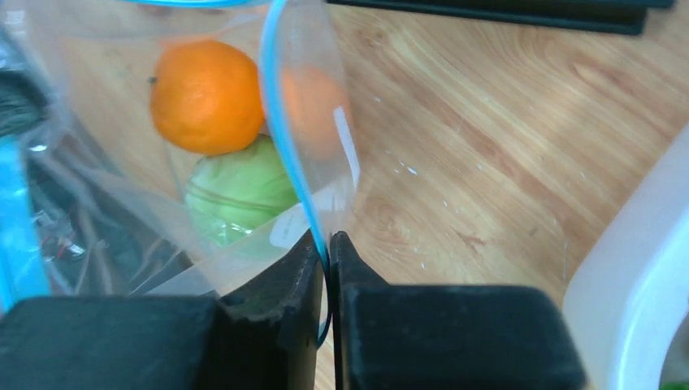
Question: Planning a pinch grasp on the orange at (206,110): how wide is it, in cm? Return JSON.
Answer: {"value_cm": 6.9}

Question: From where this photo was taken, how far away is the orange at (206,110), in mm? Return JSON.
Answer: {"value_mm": 207}

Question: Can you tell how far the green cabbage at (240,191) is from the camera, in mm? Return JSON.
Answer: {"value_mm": 243}

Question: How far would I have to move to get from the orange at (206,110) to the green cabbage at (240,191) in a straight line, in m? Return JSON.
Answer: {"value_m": 0.061}

